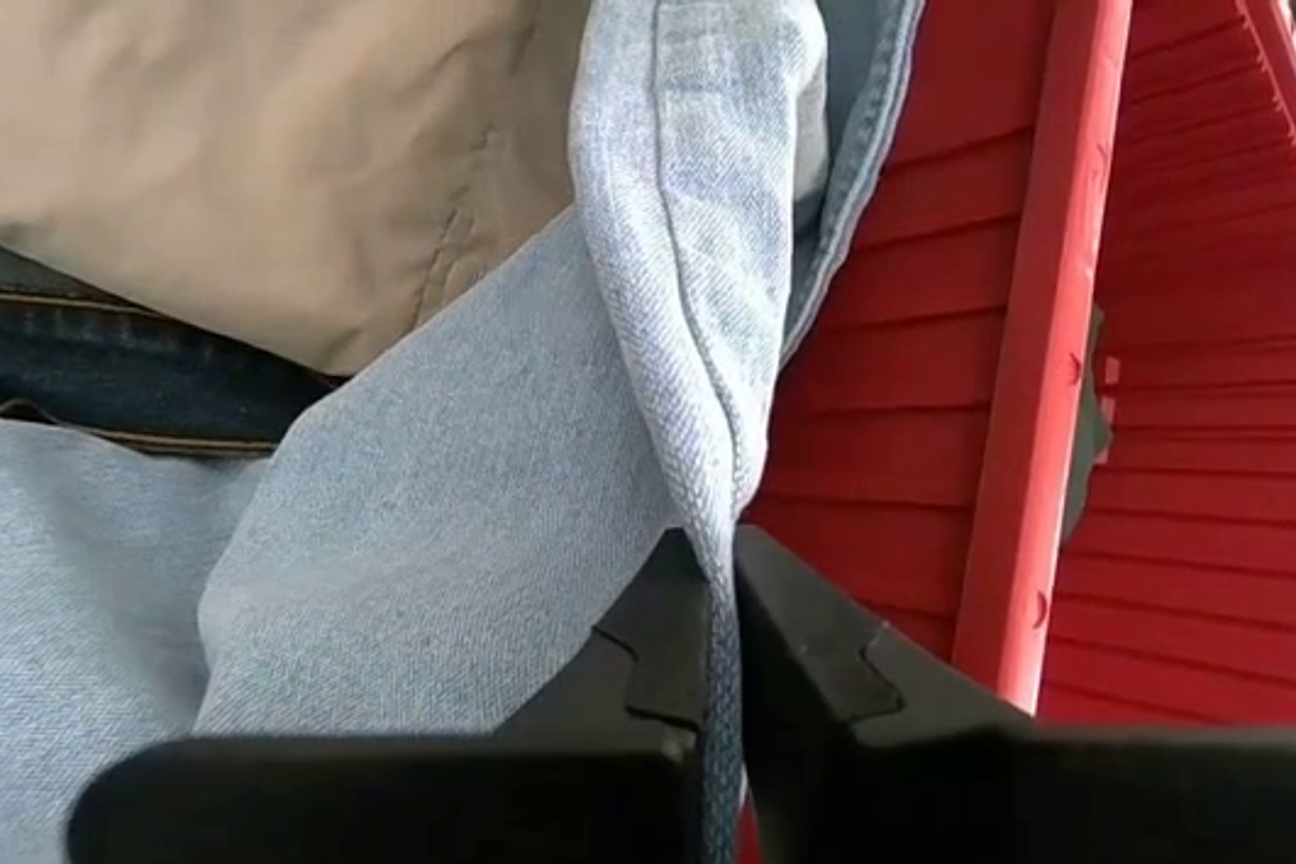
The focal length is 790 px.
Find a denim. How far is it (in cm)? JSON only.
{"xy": [76, 362], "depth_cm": 20.6}
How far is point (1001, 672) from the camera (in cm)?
19.5
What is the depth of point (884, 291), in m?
0.271
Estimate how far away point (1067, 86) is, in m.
0.232
